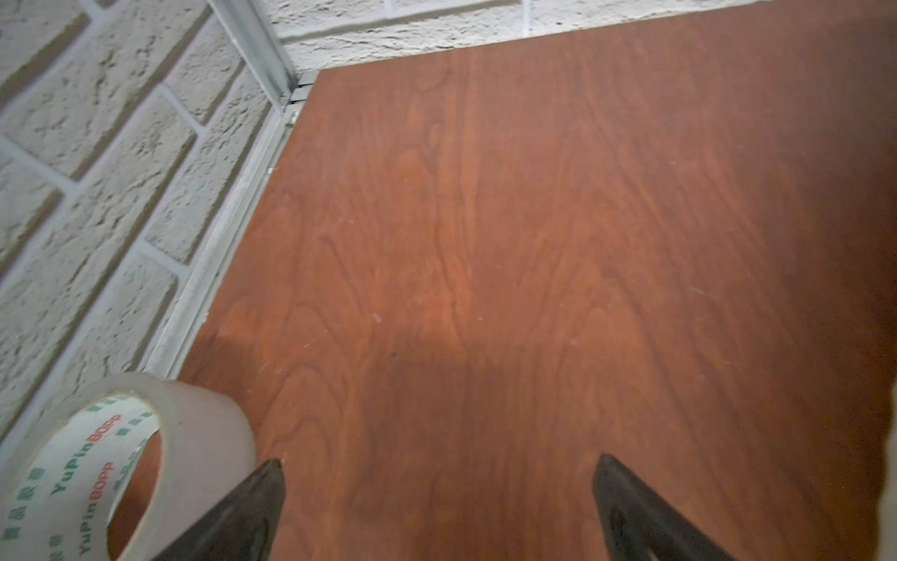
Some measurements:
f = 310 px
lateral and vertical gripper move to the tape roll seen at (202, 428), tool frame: left by 11.5 cm and down by 3.6 cm
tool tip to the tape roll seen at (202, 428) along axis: 4.4 cm
